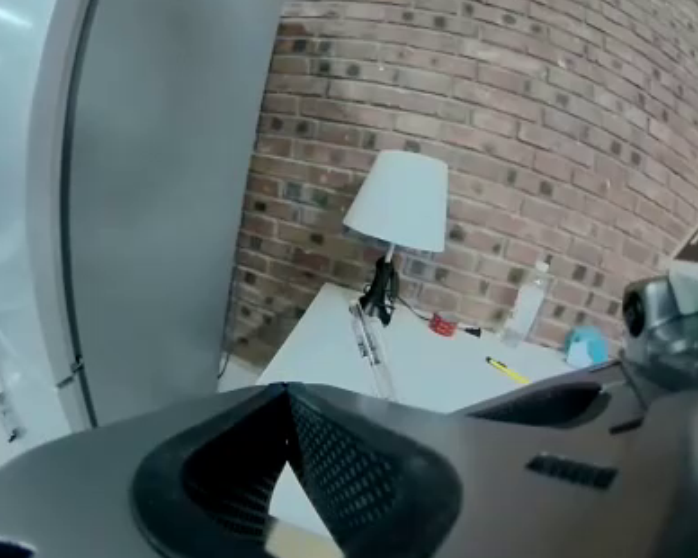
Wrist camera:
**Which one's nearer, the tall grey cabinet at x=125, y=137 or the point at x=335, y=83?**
The tall grey cabinet at x=125, y=137

